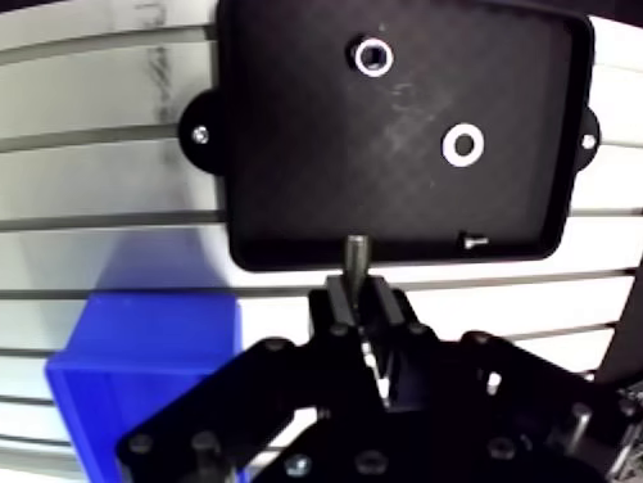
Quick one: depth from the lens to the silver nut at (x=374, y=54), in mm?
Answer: 225
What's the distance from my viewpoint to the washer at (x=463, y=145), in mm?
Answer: 257
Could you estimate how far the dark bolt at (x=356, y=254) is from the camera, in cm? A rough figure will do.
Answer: 17
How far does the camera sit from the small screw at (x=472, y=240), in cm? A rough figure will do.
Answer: 28
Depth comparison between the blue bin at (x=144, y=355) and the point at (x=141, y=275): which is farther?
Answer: point at (x=141, y=275)
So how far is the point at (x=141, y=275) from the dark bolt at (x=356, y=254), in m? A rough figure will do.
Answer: 0.16
